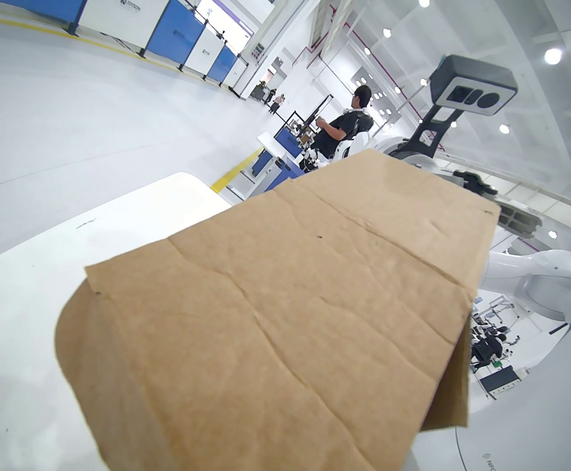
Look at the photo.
Is point column 299, row 74 further back in the scene than point column 184, row 166? True or false? True
Along the viewing direction, how far away is point column 261, row 114? The z-distance from the camera to point column 261, row 114 is 5.88 metres.
Is point column 65, row 74 more remote from the camera than point column 51, row 347? True or false? True
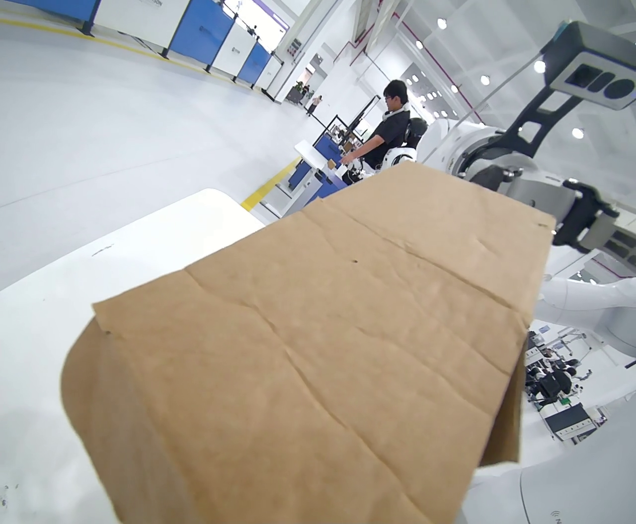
Is point column 99, row 263 further back in the scene than point column 516, row 199? True or false? True
Along the viewing direction, how far away is point column 519, row 98? The z-distance from the camera to point column 519, row 98 is 5.04 metres.
Is point column 498, row 117 more remote from the camera than point column 220, row 136? True or false? True
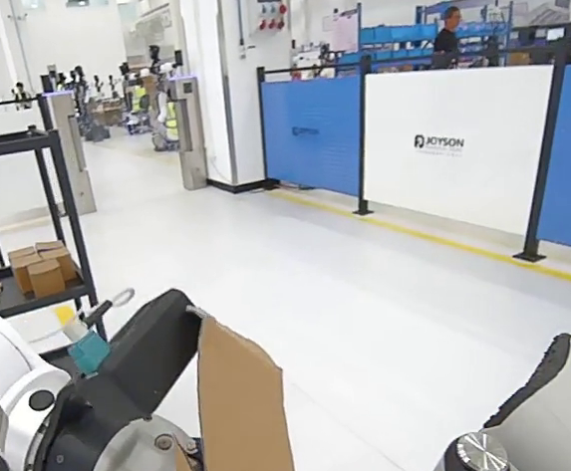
Is point column 462, row 165 further back in the scene than point column 343, row 99? True or false? False
Along the viewing direction, how far away is point column 480, row 81? The z-distance from the camera to point column 480, row 81 is 3.07 metres.
Is point column 454, row 163 more remote from the camera than point column 390, row 439? True or false? True
